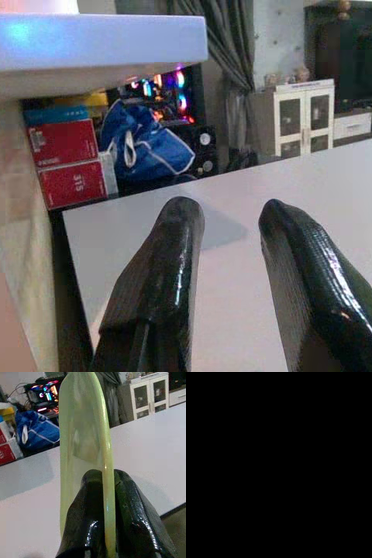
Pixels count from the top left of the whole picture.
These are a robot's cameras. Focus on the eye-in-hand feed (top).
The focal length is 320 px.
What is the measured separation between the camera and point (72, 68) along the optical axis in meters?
0.249

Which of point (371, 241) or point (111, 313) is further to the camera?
point (371, 241)

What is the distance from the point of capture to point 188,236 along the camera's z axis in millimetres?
75

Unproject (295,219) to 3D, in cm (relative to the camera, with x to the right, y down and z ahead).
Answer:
(2.7, 0.8, 7.6)

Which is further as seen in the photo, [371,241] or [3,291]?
[371,241]

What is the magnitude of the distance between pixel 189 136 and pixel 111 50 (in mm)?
928

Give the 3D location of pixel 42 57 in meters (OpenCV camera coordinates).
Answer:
(-0.103, -0.092, 0.232)

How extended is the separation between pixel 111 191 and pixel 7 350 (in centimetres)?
62.2

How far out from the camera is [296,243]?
0.231ft

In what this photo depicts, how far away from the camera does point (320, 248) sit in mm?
66

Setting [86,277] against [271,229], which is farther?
[86,277]

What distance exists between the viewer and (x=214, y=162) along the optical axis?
1.202 meters

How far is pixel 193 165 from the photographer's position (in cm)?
117.2

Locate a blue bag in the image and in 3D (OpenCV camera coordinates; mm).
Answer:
[142, 151], at (-122, -98, 909)

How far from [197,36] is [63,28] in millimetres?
108

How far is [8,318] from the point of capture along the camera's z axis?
0.243m

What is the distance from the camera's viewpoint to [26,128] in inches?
29.97

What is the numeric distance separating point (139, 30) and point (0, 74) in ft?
0.351
